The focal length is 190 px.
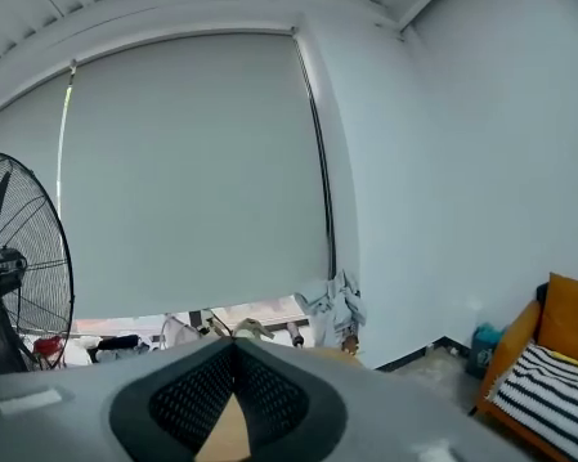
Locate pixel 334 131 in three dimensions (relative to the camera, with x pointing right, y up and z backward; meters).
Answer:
(0.286, 0.586, -1.125)

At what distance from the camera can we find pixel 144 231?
889 millimetres

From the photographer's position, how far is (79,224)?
0.730 metres

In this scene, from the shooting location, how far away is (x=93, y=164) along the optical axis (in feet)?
2.509

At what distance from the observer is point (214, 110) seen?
102.9cm

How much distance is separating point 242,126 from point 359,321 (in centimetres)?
126.2

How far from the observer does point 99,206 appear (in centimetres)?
78.6

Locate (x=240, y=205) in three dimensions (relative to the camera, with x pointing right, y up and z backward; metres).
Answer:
(-0.277, 0.151, -1.088)

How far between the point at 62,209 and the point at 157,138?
2.549 ft

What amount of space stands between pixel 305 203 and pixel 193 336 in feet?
3.211

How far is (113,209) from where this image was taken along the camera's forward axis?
820mm

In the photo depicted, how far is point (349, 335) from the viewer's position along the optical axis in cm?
99.6

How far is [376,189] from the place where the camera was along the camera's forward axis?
108.5 cm

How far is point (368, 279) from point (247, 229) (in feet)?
2.422

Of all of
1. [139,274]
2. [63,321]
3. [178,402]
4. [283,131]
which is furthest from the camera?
[283,131]

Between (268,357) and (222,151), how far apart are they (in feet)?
3.819

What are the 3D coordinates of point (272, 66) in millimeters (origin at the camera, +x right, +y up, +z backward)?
(-54, 1166, -1161)

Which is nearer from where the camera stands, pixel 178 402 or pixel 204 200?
pixel 178 402

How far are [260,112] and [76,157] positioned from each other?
1232 millimetres

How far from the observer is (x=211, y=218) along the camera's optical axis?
1029mm

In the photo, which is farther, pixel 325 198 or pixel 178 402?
pixel 325 198

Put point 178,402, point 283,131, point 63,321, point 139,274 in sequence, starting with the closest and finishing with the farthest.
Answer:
point 178,402 < point 63,321 < point 139,274 < point 283,131

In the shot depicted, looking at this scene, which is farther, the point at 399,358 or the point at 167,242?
the point at 399,358
